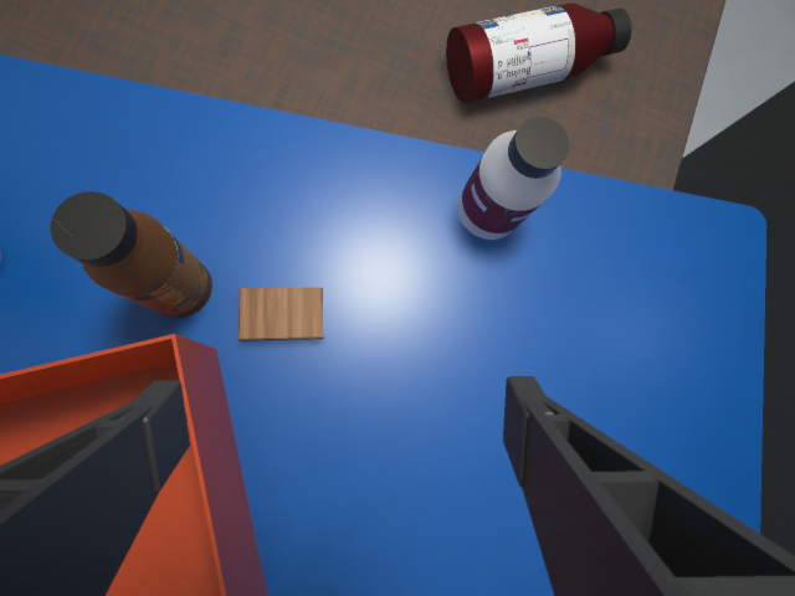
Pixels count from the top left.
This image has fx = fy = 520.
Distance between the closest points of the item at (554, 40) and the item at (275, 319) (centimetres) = 16.8
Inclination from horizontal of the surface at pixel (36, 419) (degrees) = 0
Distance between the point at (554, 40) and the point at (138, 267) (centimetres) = 30.1
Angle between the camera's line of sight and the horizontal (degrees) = 78
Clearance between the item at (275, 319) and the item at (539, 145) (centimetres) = 11.0
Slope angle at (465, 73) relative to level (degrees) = 90
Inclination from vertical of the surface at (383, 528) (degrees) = 90
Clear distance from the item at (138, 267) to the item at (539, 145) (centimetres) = 17.6
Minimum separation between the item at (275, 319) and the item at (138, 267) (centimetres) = 1.9
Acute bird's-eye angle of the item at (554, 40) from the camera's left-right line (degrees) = 17
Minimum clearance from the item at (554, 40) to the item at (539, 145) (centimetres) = 5.1
